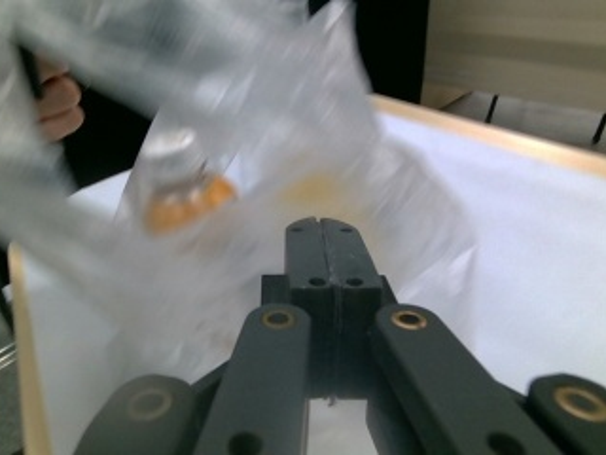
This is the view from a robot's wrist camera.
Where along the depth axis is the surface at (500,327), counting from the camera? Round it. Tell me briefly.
The camera depth at the surface at (500,327) is 0.29 m.
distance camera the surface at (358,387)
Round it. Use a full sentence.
The range from the camera to the surface at (358,387) is 0.08 m.
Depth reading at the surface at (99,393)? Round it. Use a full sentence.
The distance from the camera to the surface at (99,393) is 0.29 m.
